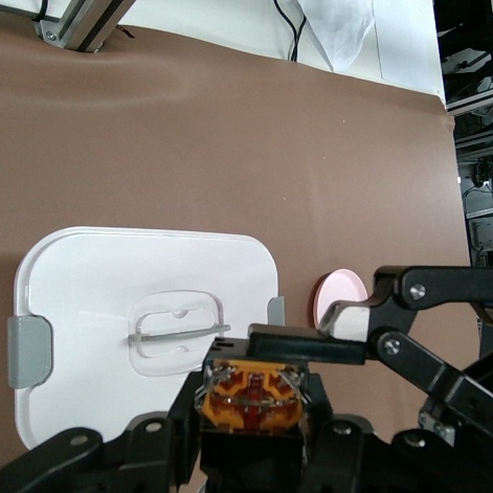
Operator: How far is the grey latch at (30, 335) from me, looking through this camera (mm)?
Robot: Depth: 371mm.
